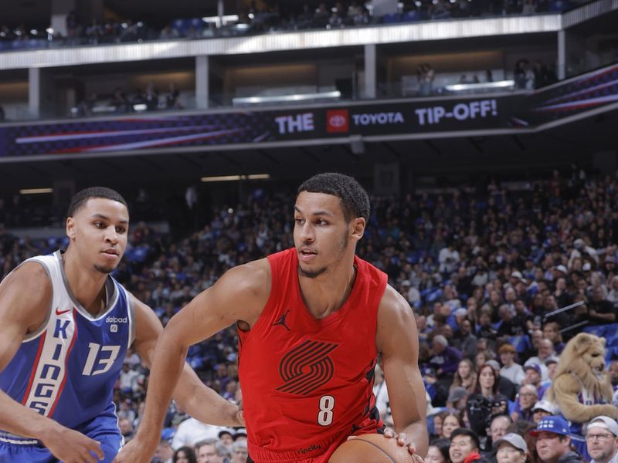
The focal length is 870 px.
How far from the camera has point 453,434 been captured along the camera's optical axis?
7.91 meters

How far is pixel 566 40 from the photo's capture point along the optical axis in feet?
85.3

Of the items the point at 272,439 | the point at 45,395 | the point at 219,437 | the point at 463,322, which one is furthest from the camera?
the point at 463,322

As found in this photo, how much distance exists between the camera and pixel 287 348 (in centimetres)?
399

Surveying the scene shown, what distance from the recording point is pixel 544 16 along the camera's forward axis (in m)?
25.8

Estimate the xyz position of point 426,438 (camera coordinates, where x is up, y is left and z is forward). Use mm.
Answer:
(-953, -538, 4020)

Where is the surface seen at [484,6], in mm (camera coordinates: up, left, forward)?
(6853, -5348, 26609)

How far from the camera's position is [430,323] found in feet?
50.6

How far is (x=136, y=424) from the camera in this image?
1450 centimetres

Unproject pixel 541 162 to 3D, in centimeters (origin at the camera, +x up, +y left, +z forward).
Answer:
(223, -749, 2820)

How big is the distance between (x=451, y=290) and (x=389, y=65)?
14.6 m

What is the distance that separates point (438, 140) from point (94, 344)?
21819mm

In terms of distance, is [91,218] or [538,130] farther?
[538,130]

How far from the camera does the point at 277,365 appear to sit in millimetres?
4008

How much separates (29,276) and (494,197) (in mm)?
18924

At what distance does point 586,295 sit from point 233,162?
17.5 metres

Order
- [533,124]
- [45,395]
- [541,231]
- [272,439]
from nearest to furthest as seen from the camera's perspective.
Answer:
[272,439]
[45,395]
[541,231]
[533,124]

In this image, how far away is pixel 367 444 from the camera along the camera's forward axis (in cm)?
383

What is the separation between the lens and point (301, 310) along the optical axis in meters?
4.00

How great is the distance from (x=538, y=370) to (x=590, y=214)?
31.5 feet

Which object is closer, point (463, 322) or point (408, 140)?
point (463, 322)

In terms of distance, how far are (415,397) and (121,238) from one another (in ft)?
6.47

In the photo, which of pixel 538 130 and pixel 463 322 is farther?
pixel 538 130
